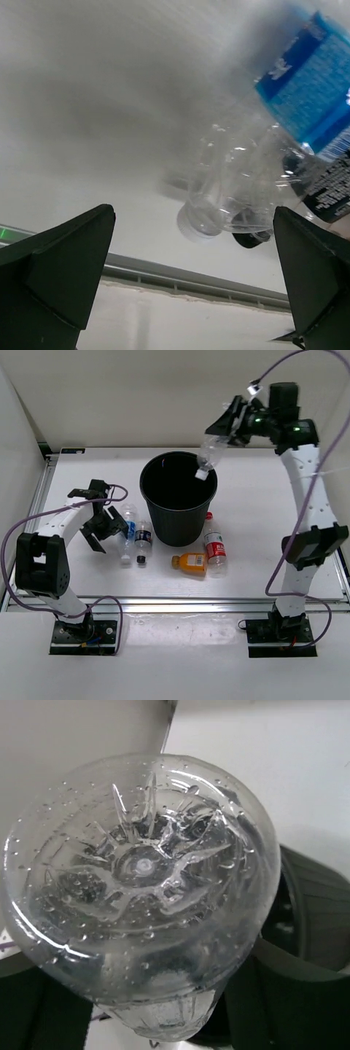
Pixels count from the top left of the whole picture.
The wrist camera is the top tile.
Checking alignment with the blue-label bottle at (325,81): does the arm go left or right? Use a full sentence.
To line up with the blue-label bottle at (325,81), the gripper must shift right.
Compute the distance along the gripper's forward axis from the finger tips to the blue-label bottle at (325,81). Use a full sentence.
Along the tool axis, the blue-label bottle at (325,81) sits beyond the tool tip by 0.029 meters.
